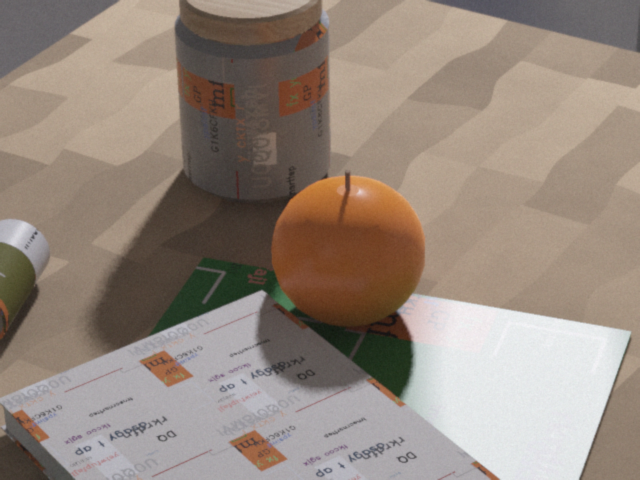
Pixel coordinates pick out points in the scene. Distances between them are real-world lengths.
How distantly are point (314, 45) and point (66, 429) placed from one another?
0.836 feet

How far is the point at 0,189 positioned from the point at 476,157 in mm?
253

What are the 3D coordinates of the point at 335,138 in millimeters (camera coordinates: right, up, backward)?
(8, 55, -1106)

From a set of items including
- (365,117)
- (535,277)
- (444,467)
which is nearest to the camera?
(444,467)

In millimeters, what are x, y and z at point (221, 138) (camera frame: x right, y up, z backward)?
(-50, 51, -1027)

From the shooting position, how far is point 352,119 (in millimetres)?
1124

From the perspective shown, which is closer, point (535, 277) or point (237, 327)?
point (237, 327)

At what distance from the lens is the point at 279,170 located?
1.036m

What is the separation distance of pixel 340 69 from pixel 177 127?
0.366 feet

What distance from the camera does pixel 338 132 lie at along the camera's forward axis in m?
1.112

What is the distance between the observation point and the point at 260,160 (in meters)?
1.030

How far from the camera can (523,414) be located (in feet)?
2.932

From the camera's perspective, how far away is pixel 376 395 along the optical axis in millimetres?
881

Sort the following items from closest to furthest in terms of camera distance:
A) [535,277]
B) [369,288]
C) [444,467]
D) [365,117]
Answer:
[444,467] < [369,288] < [535,277] < [365,117]

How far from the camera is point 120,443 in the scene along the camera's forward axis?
0.855 meters

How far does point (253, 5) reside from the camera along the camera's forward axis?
1.004m

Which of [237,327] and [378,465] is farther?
[237,327]

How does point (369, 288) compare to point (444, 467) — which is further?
point (369, 288)

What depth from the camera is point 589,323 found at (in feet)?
3.135

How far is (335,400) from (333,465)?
0.044 m

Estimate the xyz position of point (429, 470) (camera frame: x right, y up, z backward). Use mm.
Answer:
(45, -95, -837)

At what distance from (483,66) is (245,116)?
0.686ft

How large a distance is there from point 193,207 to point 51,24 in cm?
227.7
